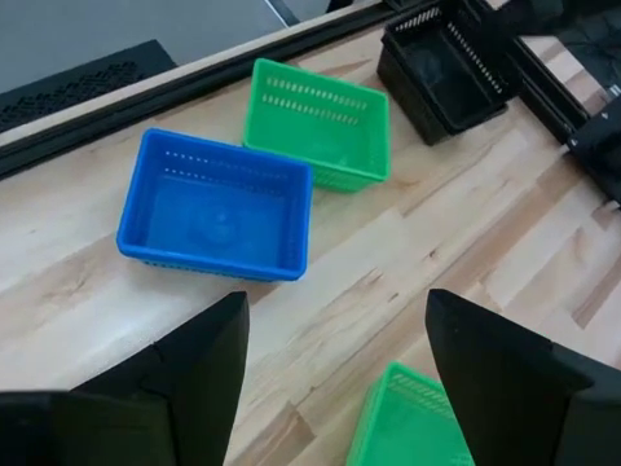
The actual distance between the spot at (586, 97) and the spot at (74, 149) is close to 79.0 centimetres.
The distance separating the spot at (488, 69) and the spot at (327, 310) is roughly 40.9 centimetres.
In this image, the depth of the spot at (586, 97) is roughly 72.6 centimetres.
Seen from the camera, of the spot at (74, 149) and the spot at (488, 69) the further one is the spot at (488, 69).
The Euclidean distance from the spot at (40, 122) to the spot at (317, 225) measures 29.8 centimetres.
Of the spot at (317, 225) and the spot at (149, 251), nearest the camera position is the spot at (149, 251).
